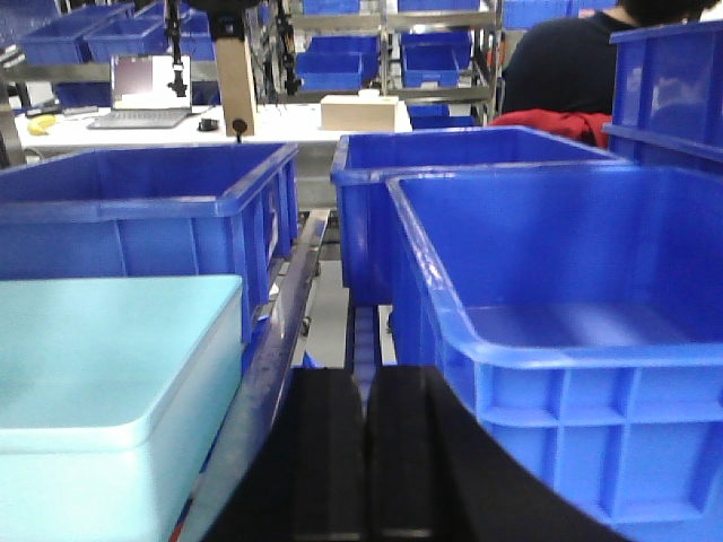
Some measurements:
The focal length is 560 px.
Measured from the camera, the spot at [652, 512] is 28.4 cm away.
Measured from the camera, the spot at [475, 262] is 63.6 cm away.
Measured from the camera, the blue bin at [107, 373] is 46.8 cm away.
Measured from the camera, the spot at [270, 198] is 70.3 cm away.
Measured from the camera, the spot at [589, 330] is 58.6 cm away.
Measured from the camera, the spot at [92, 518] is 31.0 cm away.
